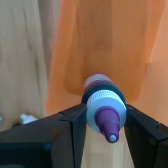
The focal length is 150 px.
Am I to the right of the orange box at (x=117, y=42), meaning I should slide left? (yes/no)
no
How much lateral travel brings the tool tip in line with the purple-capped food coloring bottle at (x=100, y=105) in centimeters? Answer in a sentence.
The lateral shift required before the jaws line up with the purple-capped food coloring bottle at (x=100, y=105) is 0.5 centimetres to the left.
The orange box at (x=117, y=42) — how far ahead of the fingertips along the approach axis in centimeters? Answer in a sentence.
Looking down the gripper's axis, the fingertips are behind the orange box at (x=117, y=42) by 10.1 centimetres.
